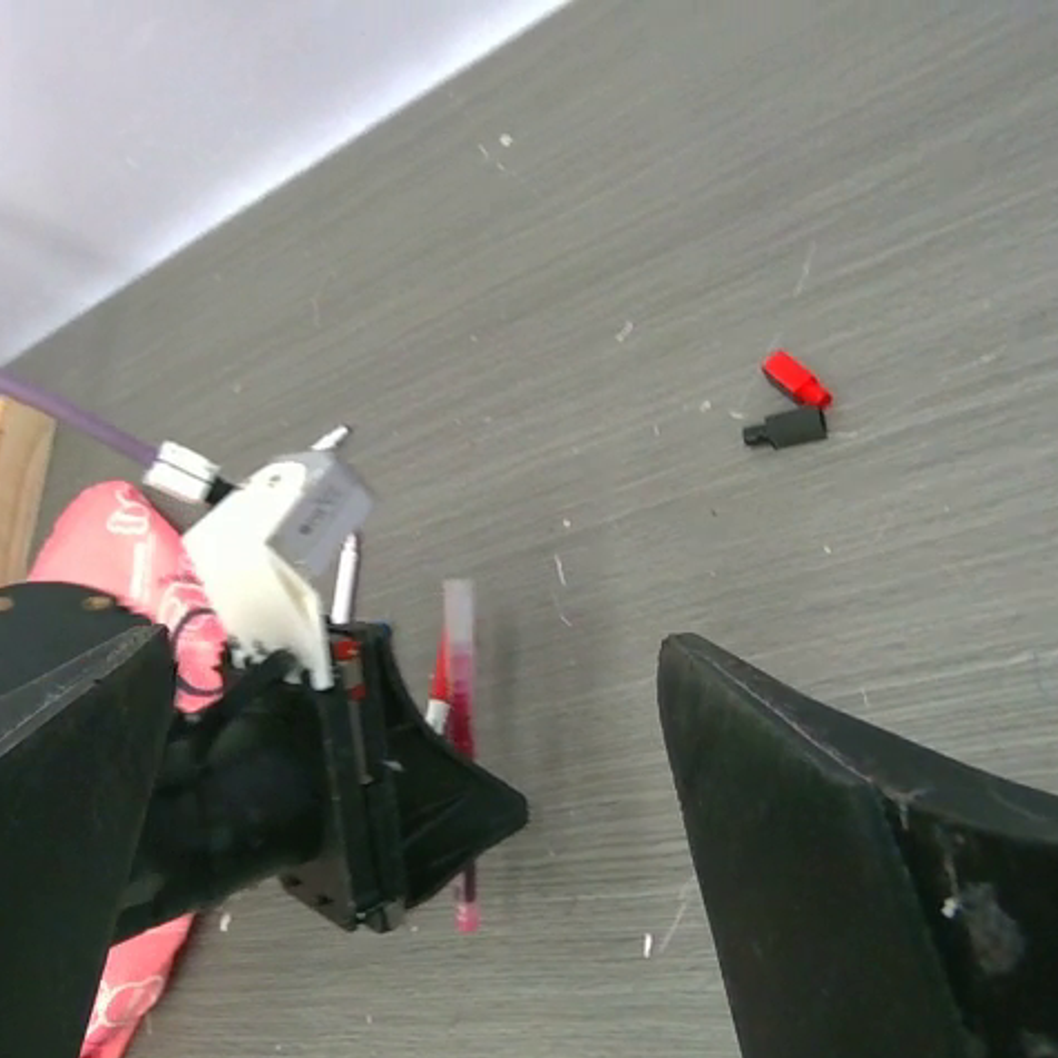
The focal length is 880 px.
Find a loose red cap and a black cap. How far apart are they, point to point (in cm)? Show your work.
Loose red cap: pixel (796, 377), depth ≈ 38.3 cm
Black cap: pixel (785, 428), depth ≈ 37.9 cm
Offset across the image ≈ 2.4 cm
Depth offset = 38.3 - 37.9 = 0.4 cm
Distance = sqrt(offset across the image^2 + depth offset^2) = sqrt(2.4^2 + 0.4^2) = 2.4 cm
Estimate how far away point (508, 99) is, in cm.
60.8
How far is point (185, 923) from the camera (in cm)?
45.8
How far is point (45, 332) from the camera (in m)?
0.945
